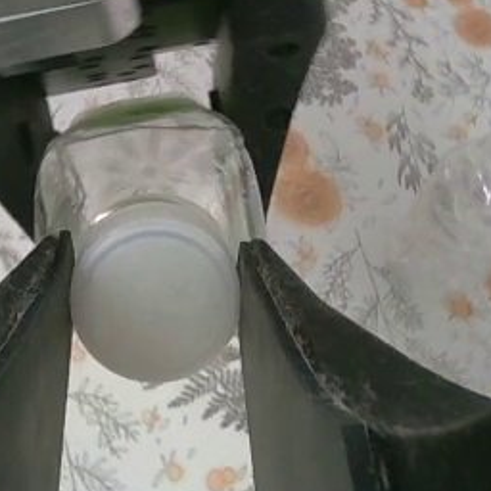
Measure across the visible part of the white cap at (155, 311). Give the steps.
True span: about 3.5 cm
Edge pixels: (155, 202), (155, 380)
Span in the image = 380 - 202 = 178 px
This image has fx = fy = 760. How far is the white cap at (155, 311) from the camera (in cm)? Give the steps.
Depth = focal length * true span / span in the image = 760 * 3.5 / 178 = 14.9 cm
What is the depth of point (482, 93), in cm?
57.8
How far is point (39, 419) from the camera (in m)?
0.101
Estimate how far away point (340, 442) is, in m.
0.062
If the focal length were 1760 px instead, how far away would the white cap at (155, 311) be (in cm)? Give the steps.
Depth = focal length * true span / span in the image = 1760 * 3.5 / 178 = 34.6 cm
